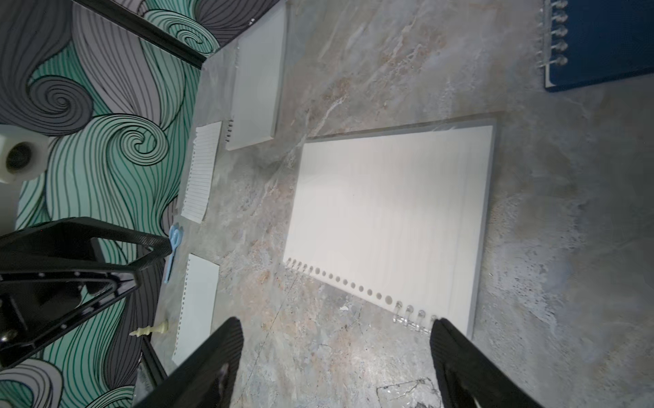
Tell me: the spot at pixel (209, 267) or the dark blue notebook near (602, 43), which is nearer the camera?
The dark blue notebook near (602, 43)

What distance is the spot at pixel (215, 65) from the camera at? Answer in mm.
600 mm

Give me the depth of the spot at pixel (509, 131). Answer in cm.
17.3 cm

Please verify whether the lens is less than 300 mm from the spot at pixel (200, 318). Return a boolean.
False

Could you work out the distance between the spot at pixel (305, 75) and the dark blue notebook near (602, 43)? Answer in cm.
29.5 cm

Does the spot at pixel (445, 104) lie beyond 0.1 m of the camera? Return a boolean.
True

